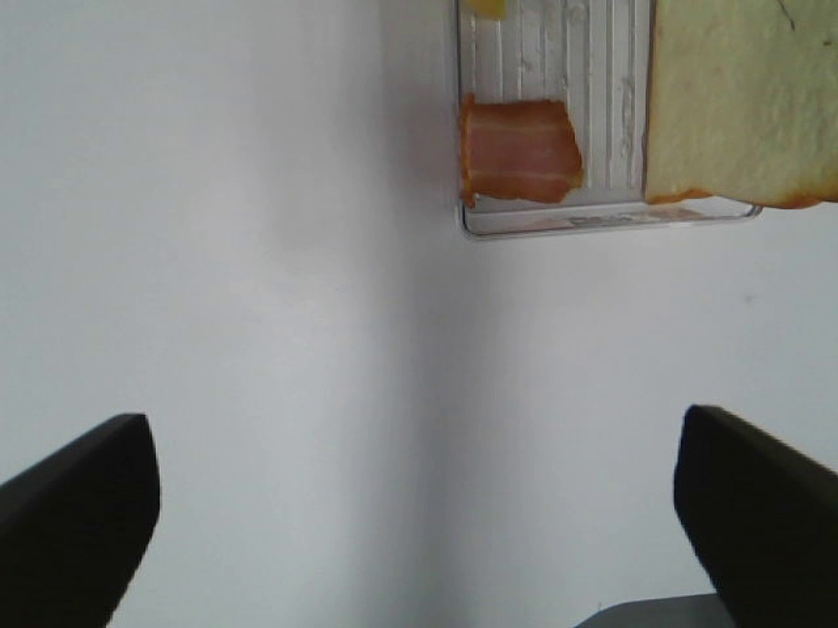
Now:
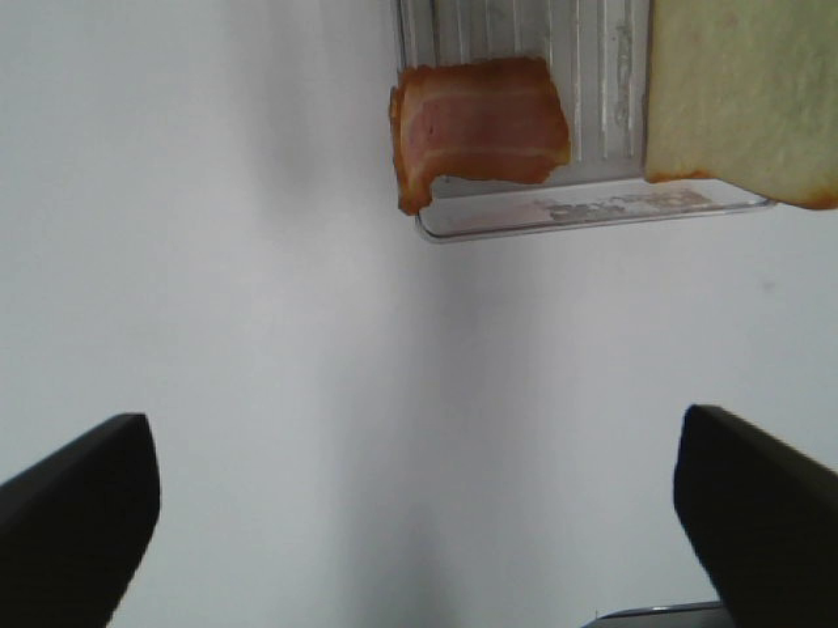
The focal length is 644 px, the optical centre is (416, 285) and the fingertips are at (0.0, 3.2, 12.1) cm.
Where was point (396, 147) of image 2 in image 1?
[462, 149]
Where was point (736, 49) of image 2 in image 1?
[722, 91]
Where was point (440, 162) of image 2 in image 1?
[477, 181]
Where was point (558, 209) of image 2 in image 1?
[576, 219]
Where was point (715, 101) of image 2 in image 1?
[705, 133]
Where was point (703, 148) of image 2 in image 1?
[696, 170]
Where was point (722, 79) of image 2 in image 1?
[710, 115]
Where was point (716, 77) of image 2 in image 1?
[706, 114]
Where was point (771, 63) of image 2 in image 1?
[751, 99]
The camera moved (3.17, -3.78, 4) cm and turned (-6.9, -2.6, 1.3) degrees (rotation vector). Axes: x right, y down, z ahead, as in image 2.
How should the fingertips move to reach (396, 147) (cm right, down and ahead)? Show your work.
In image 1: (462, 149)
Lens distortion: small
Without the rotation = (462, 149) rotated by (6.9, 2.6, -1.3) degrees = (489, 63)
Parallax in x = 489 - 396 = 93 px
Pixels from centre = 489 - 416 = 73 px
Depth = (focal length × move right - pixels from centre × move ahead) / parallax = (644 × 3.17 - 73 × 4) / 93 = (2041.48 - 292) / 93 = 1749.48 / 93 = 18.8 cm
Right of the camera = (x - centre x) × depth / focal length = (396 - 416) × 18.8 / 644 = -0.6 cm
Down from the camera = (y - centre y) × depth / focal length = (147 - 285) × 18.8 / 644 = -4.0 cm
Offset = (right, down, depth) - fingertips = (-0.6, -4.0, 18.8) - (0.0, 3.2, 12.1) = (-0.6, -7.2, 6.7) cm
Would closing now pinch that exact spot? no
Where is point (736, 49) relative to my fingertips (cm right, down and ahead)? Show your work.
In image 1: (722, 91)
Lens distortion: small
Without the rotation = (722, 91) rotated by (6.9, 2.6, -1.3) degrees = (768, -11)
Parallax in y = -11 - 49 = -60 px
Pixels from centre = -11 - 285 = -296 px
Depth = (focal length × move down - pixels from centre × move ahead) / parallax = (644 × (-3.78) - (-296) × 4) / (-60) = (-2434.32 - (-1184)) / (-60) = -1250.32 / (-60) = 20.8 cm
Right of the camera ≈ 10.2 cm
Down from the camera ≈ -7.5 cm
Offset = (right, down, depth) - fingertips = (10.2, -7.5, 20.8) - (0.0, 3.2, 12.1) = (10.2, -10.7, 8.7) cm
Would closing now pinch that exact spot? no
